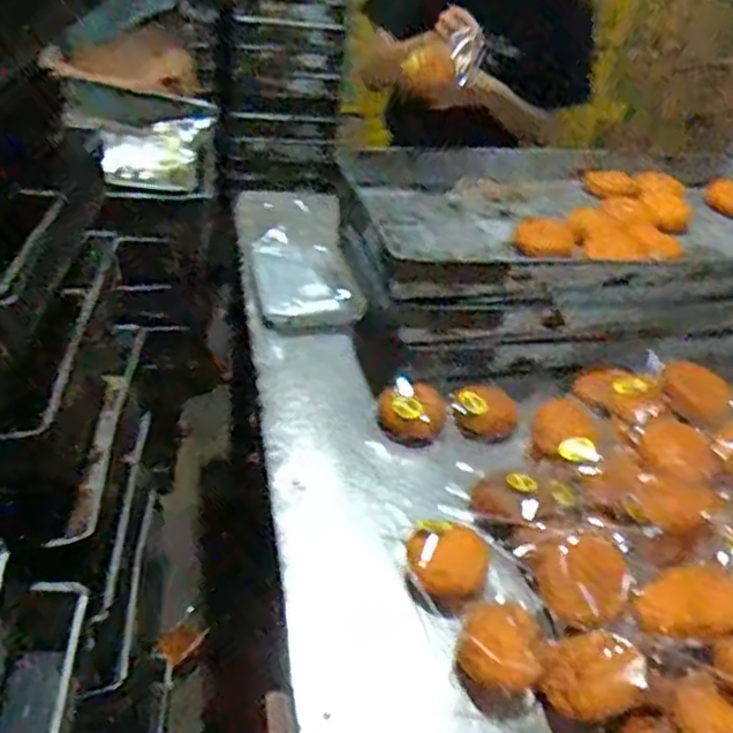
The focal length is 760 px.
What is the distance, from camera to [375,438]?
101.1 cm

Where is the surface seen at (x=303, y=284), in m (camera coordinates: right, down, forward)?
(-0.102, -0.134, 1.226)

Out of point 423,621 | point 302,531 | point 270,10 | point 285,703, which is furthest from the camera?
point 270,10

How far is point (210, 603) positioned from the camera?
163.6 cm

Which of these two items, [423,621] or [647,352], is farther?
[647,352]

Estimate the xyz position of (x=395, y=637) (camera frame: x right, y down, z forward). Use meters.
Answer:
(0.030, 0.280, 0.779)

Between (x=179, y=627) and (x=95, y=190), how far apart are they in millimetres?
1035

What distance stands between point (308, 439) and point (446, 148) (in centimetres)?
64.2

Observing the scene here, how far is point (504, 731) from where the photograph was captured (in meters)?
0.709

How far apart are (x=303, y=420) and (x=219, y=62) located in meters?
1.749

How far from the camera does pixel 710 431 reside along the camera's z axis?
0.970 meters

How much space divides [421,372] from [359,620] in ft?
1.453

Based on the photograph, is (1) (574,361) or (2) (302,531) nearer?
(2) (302,531)

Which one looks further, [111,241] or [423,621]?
[111,241]

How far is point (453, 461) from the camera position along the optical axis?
3.222 feet

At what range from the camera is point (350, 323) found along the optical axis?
3.852 feet

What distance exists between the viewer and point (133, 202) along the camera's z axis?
973mm

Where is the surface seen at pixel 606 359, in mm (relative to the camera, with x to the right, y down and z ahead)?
(369, -12, 1160)

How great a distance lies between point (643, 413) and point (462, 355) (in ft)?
0.891

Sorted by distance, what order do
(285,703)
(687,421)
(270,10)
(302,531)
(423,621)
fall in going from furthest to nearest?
(270,10) > (687,421) > (302,531) > (423,621) > (285,703)

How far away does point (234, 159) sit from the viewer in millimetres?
2638

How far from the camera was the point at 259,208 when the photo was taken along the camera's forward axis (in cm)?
148.4

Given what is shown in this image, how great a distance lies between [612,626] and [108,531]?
556 mm
